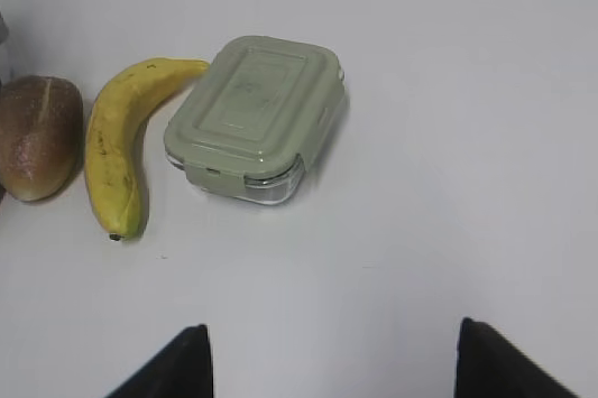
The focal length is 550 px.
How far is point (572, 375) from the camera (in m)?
0.344
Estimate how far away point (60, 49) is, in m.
0.549
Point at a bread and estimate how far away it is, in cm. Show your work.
Pixel: (35, 114)
Endpoints: (33, 76), (33, 200)
Span in pixels = 200 - 76 = 124 px
Actual span ≈ 9.7 cm
Distance from the camera = focal length × actual span / span in pixels = 550 × 9.7 / 124 = 43.0 cm
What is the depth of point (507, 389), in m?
0.090
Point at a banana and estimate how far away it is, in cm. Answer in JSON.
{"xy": [145, 84], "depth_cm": 47.0}
